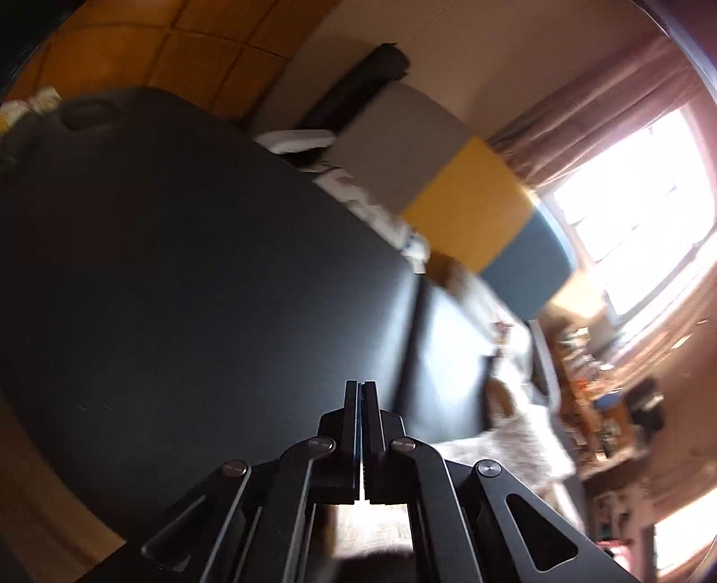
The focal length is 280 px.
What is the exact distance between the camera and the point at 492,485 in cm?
6.2

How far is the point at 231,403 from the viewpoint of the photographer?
175 mm

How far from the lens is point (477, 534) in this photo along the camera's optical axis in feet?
0.18

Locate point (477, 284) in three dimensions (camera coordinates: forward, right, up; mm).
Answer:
(909, 423, 106)

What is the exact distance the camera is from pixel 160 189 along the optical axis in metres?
0.23

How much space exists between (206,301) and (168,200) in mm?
145

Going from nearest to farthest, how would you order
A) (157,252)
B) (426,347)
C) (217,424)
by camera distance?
1. (217,424)
2. (157,252)
3. (426,347)

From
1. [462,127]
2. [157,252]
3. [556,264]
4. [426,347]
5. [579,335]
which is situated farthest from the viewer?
[579,335]

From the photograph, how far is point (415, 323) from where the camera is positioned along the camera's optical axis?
38.8 centimetres

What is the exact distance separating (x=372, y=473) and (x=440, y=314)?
40.0cm

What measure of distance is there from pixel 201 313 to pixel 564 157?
1289 millimetres

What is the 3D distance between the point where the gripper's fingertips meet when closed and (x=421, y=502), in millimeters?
77

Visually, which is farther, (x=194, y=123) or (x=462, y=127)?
(x=462, y=127)

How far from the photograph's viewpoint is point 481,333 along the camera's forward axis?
514 millimetres

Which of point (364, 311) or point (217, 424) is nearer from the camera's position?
point (217, 424)

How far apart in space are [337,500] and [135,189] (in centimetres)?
34.1

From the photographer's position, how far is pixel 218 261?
0.24m

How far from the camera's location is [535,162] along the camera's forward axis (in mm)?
828

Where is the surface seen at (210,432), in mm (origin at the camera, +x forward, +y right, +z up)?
(153, -98, -79)

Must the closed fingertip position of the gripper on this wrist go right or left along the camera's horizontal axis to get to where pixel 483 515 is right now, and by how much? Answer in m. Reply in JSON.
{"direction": "right", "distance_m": 0.035}

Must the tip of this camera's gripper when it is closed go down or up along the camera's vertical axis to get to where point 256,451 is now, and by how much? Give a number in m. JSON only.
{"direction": "down", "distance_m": 0.060}

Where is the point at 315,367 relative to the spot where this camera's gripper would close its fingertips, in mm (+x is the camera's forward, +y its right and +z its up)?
(111, -38, -13)

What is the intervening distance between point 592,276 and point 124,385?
1835 mm

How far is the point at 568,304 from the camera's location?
1.28 meters

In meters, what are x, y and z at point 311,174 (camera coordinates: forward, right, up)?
(0.715, -0.134, 0.400)

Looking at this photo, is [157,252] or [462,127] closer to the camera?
[157,252]

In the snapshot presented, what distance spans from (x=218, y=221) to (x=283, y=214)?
0.10 metres
